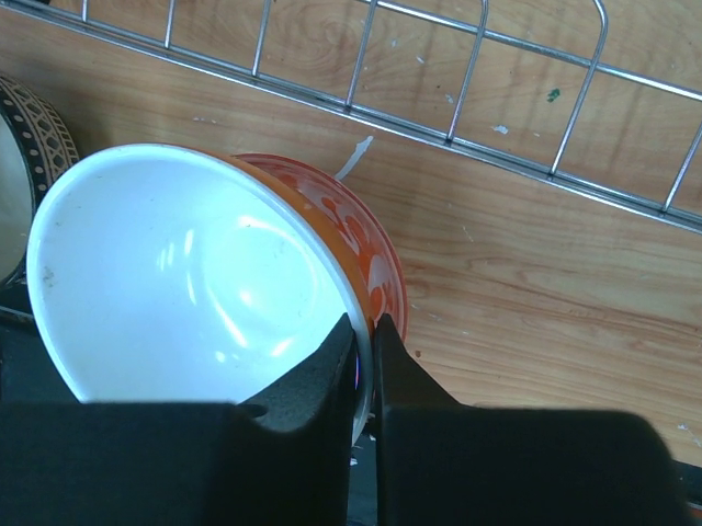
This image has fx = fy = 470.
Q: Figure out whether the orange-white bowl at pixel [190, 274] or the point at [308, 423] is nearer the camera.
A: point at [308, 423]
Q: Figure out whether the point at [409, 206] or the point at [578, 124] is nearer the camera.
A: point at [578, 124]
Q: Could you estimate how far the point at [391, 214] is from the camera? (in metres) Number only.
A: 0.226
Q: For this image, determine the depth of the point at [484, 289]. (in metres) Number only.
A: 0.222
